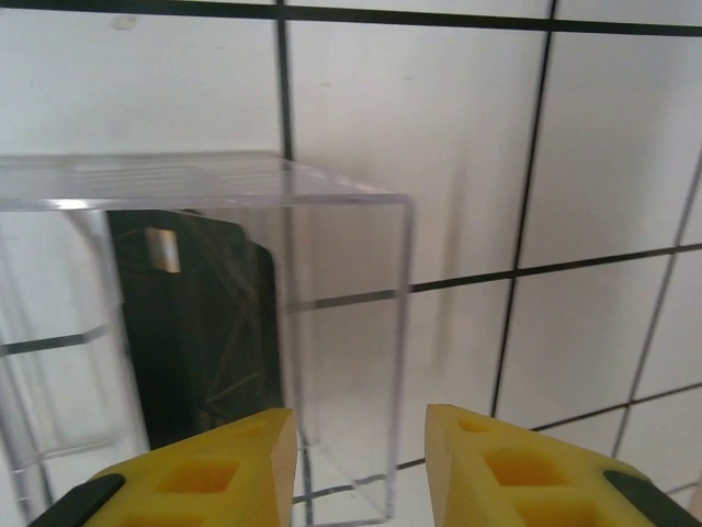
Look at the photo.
Estimate how far from the lens pixel (290, 459) is. Roughly is fine.
Around 86 mm.
Pixel (235, 461) closer than 50 mm to the lens?
No.
Kindly provide the distance between pixel (290, 459) and pixel (60, 376). Roughly is fine.
Around 107 mm.
